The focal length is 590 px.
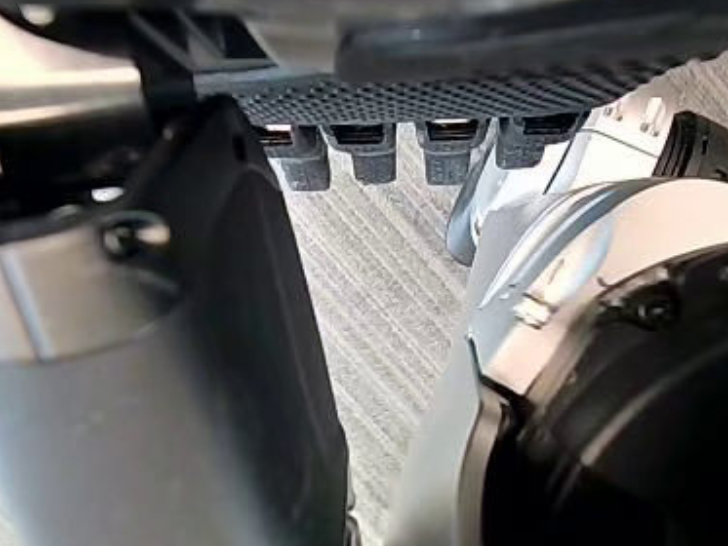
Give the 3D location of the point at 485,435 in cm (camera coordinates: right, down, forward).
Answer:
(1.7, 2.3, 8.3)

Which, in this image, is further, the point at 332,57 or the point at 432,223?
the point at 432,223

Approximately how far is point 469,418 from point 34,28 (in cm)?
6.8

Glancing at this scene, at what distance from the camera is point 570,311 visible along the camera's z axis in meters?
0.11

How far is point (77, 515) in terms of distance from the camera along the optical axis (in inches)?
1.93

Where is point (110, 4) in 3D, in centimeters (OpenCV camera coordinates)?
(-2.1, -2.2, 5.0)

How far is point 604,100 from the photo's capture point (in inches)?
3.54

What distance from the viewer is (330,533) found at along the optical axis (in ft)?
0.22

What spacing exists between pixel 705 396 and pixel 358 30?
68mm

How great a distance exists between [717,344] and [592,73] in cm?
4.3

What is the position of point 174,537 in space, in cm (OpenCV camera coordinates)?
(-1.6, 2.3, 5.2)

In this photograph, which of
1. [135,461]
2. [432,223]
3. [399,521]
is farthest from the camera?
[432,223]

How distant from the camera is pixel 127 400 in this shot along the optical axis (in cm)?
4.6

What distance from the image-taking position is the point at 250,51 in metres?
0.07

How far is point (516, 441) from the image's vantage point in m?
0.09

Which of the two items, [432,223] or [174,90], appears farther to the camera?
[432,223]

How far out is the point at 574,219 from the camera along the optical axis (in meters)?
0.16

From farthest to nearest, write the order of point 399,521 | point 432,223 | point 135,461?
point 432,223, point 399,521, point 135,461

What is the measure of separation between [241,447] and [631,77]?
65 mm

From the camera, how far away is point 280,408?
0.194 feet

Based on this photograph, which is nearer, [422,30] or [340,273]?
[422,30]

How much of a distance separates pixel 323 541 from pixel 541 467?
0.04 metres

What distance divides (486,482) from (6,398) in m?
0.06
